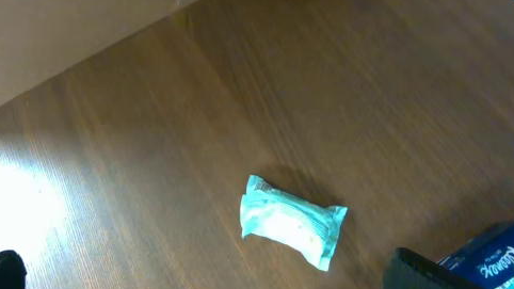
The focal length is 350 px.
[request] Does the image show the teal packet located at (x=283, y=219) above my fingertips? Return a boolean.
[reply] True.
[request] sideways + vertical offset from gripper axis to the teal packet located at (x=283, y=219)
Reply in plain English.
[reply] The in-plane displacement from the gripper axis to the teal packet located at (x=283, y=219) amounts to 0.073 m right and 0.172 m down.
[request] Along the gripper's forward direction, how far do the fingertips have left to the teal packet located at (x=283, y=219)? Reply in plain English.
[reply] The forward distance from the fingertips along the tool axis to the teal packet located at (x=283, y=219) is 0.244 m.
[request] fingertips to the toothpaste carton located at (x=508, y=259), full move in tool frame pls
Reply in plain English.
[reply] The hand-frame displacement from the fingertips to the toothpaste carton located at (x=508, y=259) is 0.282 m right, 0.172 m down and 0.181 m forward.
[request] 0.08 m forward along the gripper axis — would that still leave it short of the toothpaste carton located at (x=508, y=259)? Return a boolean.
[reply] True
